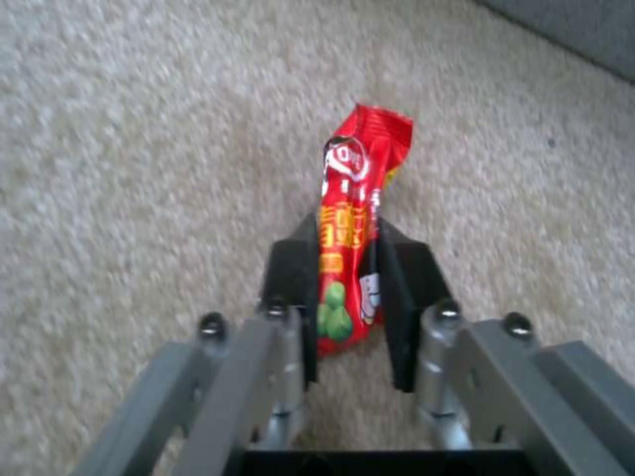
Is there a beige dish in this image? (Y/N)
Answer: N
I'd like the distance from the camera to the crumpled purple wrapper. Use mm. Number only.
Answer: not found
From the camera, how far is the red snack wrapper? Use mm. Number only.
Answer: 117
